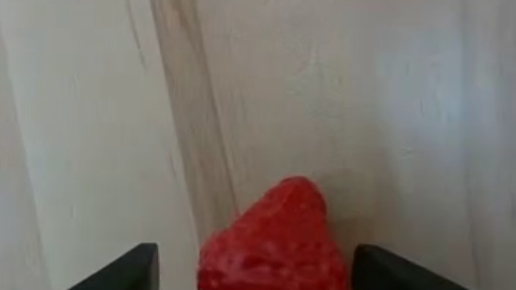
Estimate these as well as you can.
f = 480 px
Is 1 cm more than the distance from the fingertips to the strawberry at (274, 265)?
no

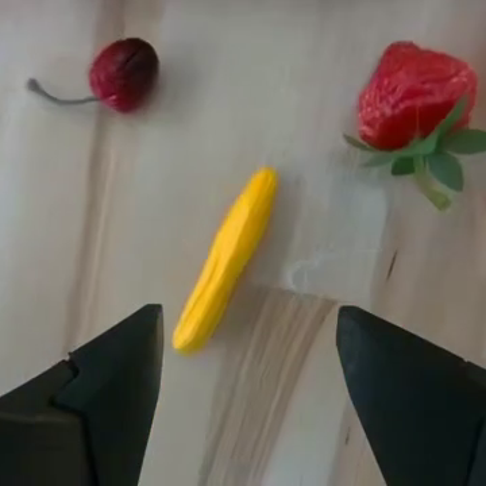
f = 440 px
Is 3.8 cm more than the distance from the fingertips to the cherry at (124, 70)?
no

